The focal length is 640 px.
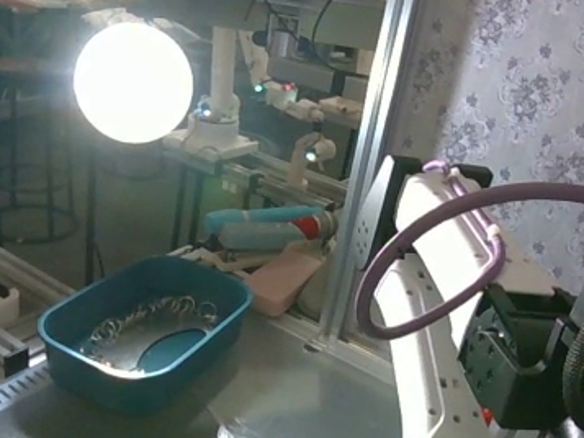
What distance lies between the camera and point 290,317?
864 mm

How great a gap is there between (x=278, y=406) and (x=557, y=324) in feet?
1.37

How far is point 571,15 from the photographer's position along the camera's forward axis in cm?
62.5

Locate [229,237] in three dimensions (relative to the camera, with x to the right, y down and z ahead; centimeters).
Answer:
(-9.6, 3.0, 97.7)

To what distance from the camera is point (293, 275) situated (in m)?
0.92

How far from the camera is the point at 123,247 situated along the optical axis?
267.3cm

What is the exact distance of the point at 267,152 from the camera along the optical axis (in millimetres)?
1386

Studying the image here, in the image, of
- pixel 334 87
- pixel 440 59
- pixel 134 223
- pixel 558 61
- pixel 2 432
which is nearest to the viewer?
pixel 2 432

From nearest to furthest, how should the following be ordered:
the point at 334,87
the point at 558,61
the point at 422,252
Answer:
the point at 422,252, the point at 558,61, the point at 334,87

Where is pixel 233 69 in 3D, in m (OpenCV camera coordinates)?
(-0.122, -0.306, 1.329)

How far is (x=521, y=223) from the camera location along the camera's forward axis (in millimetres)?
695

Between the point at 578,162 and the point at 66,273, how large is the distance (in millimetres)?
2124

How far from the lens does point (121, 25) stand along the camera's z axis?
70.2cm

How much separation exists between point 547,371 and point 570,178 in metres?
0.39

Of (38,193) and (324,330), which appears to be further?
(38,193)

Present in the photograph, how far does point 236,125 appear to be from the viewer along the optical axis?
1.39 m

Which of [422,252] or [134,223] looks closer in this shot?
[422,252]

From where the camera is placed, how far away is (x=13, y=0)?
294.7 centimetres

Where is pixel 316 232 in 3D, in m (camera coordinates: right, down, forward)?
(0.040, 0.024, 1.072)

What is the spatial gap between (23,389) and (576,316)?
0.56m

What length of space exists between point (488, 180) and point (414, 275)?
0.10 meters

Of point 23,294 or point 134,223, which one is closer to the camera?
point 23,294

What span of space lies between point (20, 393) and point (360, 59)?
575 mm
